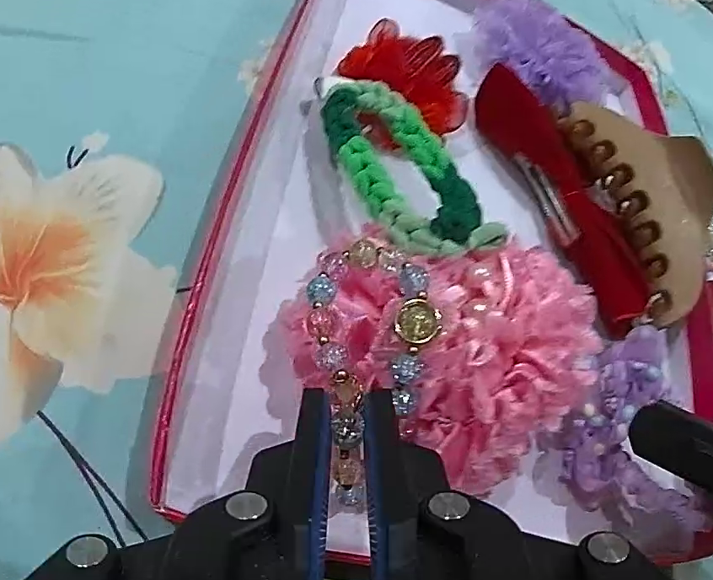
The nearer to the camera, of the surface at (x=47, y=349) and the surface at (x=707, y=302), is the surface at (x=47, y=349).
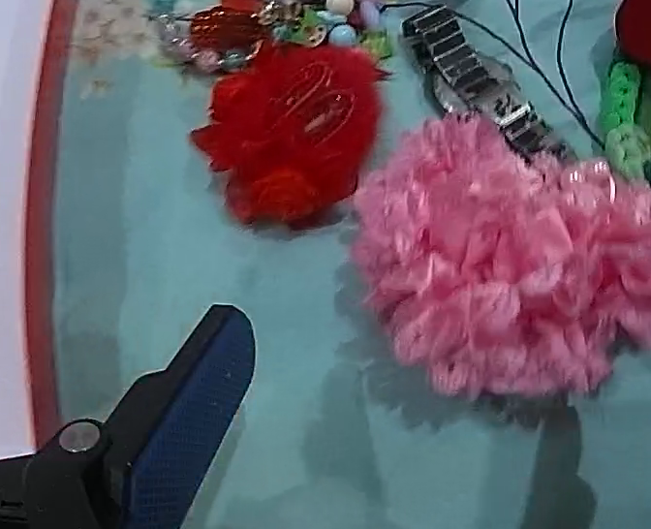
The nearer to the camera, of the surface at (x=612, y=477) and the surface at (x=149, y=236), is the surface at (x=612, y=477).
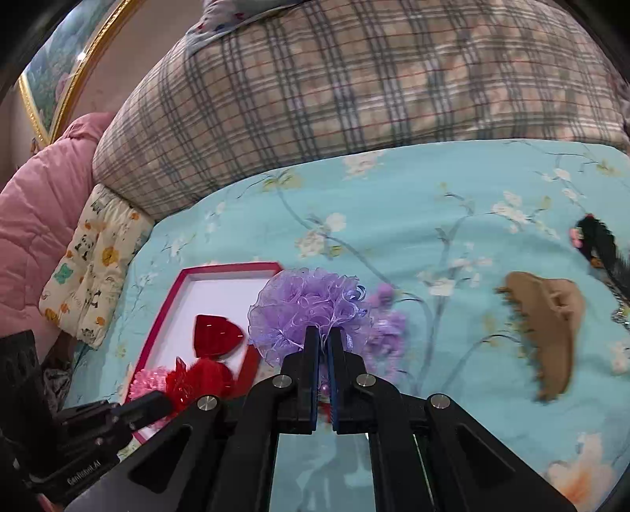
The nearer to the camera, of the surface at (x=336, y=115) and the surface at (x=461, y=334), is the surface at (x=461, y=334).
